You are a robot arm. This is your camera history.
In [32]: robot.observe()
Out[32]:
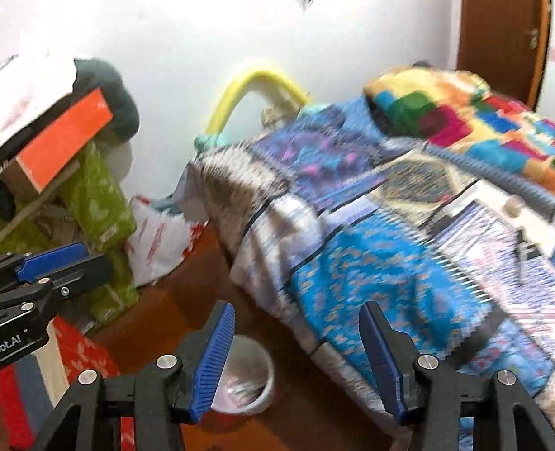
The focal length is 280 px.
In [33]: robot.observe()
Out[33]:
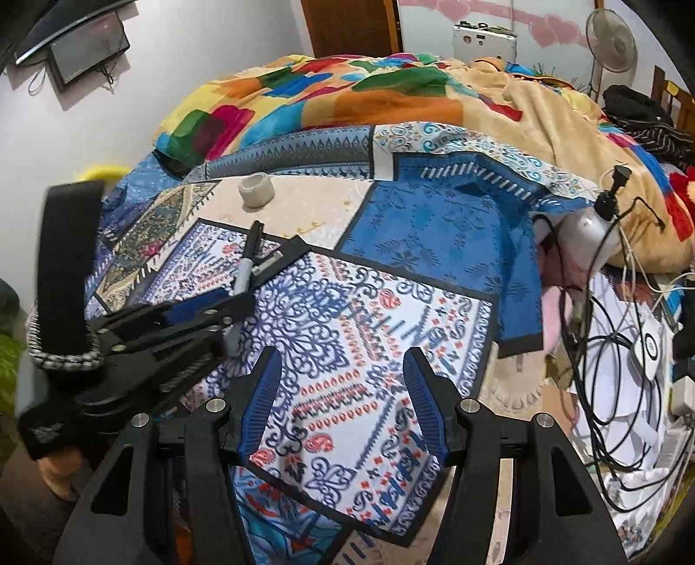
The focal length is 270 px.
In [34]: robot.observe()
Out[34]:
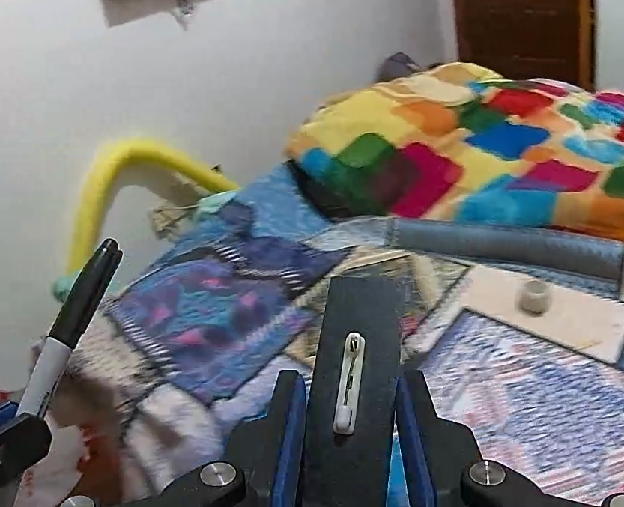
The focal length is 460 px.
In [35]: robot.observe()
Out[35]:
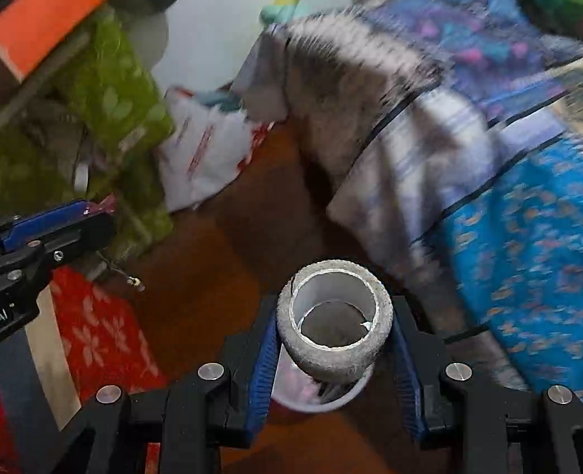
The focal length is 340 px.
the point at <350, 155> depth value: 0.362 metres
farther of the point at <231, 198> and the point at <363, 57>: the point at <231, 198>
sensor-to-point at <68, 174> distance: 0.521 metres
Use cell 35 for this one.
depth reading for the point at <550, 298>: 0.237 metres
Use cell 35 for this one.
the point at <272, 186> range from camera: 0.884 metres
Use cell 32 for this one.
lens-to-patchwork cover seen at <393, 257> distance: 0.363 metres
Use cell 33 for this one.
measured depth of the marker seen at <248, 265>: 0.211 metres
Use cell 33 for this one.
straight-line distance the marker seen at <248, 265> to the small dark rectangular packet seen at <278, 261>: 0.026 metres
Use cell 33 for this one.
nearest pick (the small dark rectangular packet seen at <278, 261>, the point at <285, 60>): the small dark rectangular packet seen at <278, 261>
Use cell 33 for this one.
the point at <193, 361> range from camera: 0.110 metres
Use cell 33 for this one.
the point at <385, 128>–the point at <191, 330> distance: 0.305 metres
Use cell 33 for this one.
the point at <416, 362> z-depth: 0.100 metres
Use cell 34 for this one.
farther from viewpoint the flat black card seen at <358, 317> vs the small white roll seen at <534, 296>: the small white roll
